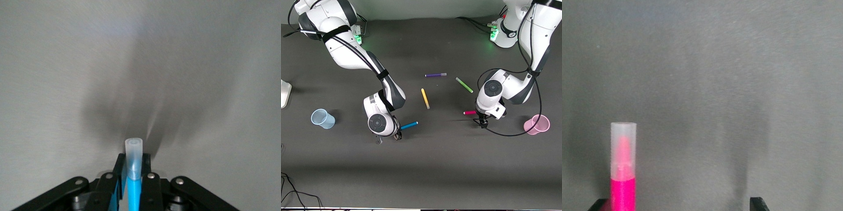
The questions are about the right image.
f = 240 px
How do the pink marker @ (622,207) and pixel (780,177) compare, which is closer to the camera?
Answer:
the pink marker @ (622,207)
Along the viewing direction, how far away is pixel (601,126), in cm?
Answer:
around 15.3 cm
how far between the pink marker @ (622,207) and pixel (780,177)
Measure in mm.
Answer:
around 107 mm
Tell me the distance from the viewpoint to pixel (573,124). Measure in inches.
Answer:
around 6.0 in
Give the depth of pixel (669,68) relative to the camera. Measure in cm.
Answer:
around 15.6 cm
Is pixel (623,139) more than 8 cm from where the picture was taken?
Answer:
yes
